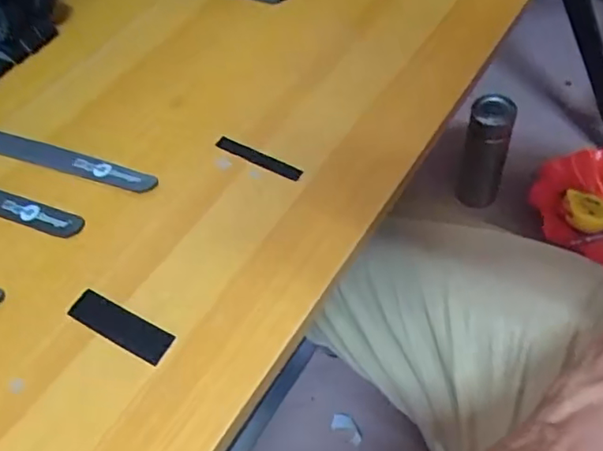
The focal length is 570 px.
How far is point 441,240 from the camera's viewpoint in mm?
412

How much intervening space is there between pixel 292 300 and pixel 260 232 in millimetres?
54

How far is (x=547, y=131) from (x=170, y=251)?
35.79 inches

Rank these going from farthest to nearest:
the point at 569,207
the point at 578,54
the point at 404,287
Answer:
the point at 578,54, the point at 569,207, the point at 404,287

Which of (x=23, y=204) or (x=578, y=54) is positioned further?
(x=578, y=54)

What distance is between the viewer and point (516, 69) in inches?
42.74

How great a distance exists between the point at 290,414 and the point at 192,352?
1.605 feet

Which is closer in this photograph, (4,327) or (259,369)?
(259,369)

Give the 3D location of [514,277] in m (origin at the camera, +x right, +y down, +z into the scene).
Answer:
(0.145, 0.036, 0.388)

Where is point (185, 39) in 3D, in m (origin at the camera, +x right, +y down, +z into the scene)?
(-0.097, -0.155, 0.475)

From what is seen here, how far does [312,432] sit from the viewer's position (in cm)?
75.2

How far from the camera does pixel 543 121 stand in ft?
3.46

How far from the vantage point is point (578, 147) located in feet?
3.59

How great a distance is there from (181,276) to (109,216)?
72 millimetres

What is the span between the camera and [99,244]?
35.8 centimetres

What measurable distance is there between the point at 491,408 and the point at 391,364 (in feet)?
0.26

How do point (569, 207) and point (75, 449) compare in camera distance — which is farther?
point (569, 207)

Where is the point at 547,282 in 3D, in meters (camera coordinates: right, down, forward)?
(0.165, 0.038, 0.383)

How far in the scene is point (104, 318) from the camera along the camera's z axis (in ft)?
1.07

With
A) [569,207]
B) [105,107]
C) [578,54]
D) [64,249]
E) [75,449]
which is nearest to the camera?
[75,449]

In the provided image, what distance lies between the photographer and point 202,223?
36.4cm

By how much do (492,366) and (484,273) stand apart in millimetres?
63

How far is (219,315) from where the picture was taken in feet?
1.05
